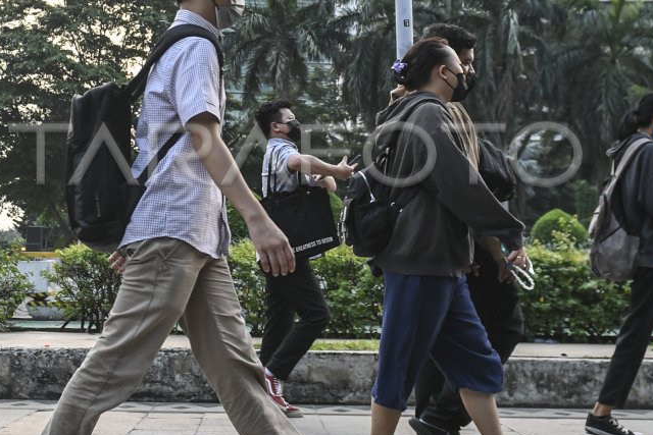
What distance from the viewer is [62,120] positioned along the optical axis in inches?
1226

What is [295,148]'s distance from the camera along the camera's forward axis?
5.06 metres

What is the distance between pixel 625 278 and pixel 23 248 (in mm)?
6021

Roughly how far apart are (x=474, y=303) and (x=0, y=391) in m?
3.25

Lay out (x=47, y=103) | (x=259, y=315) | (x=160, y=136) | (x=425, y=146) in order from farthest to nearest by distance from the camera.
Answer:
(x=47, y=103) > (x=259, y=315) > (x=425, y=146) > (x=160, y=136)

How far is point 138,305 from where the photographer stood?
2.64m

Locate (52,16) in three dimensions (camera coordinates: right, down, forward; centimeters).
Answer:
(-987, -725, 3125)

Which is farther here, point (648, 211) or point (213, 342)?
point (648, 211)

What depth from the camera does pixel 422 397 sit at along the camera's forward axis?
4.32 metres

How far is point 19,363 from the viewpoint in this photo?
579cm

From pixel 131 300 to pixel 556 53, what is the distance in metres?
35.0

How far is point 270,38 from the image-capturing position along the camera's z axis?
32.5m

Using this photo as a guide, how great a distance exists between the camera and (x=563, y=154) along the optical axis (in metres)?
43.0

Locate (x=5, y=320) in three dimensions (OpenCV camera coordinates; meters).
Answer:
(-3.17, 1.03, 8.69)

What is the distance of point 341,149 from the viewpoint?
39233 mm

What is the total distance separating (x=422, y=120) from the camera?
3.46 meters

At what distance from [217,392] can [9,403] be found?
3.32m

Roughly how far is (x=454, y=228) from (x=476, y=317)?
0.44m

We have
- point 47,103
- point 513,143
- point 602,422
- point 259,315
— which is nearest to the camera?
point 602,422

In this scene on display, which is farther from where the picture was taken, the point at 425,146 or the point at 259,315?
the point at 259,315

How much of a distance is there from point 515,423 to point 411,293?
2.30m

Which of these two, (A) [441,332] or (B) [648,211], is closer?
(A) [441,332]

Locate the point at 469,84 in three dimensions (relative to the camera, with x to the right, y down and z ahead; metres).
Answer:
(0.60, -0.57, 3.90)
